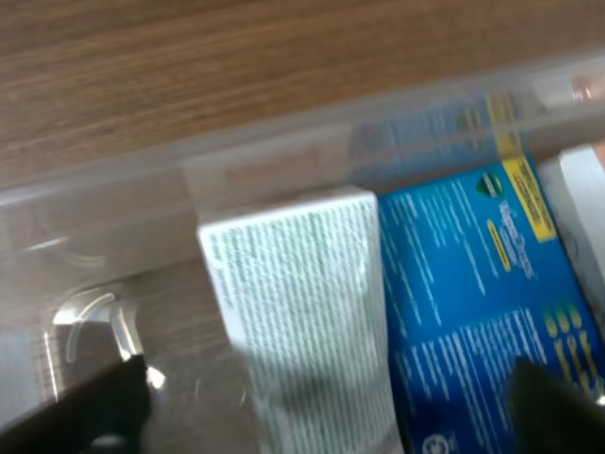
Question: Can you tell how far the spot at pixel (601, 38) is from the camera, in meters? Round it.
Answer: 0.21 meters

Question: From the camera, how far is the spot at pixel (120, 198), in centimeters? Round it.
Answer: 20 centimeters

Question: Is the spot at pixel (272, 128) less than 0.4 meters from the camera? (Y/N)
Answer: Y

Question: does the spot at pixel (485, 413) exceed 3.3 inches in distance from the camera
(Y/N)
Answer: Y

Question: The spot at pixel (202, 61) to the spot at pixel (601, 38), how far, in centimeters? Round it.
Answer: 21 centimeters

